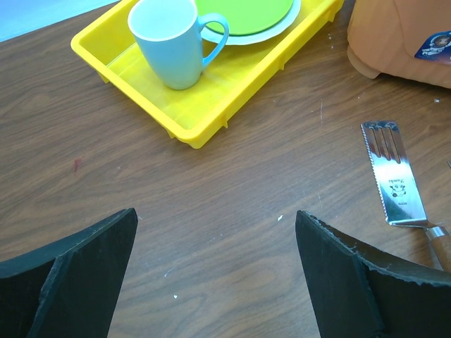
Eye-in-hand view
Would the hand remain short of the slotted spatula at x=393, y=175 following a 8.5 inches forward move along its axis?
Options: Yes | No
No

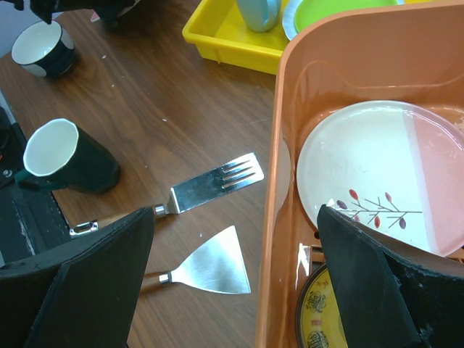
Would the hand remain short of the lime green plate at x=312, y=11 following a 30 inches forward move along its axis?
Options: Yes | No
No

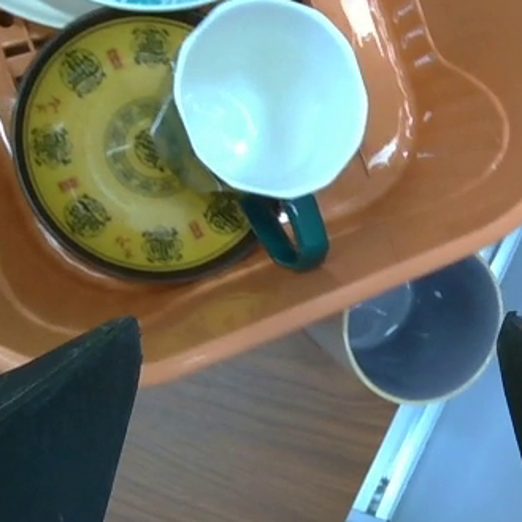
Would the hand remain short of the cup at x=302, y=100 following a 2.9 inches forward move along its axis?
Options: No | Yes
Yes

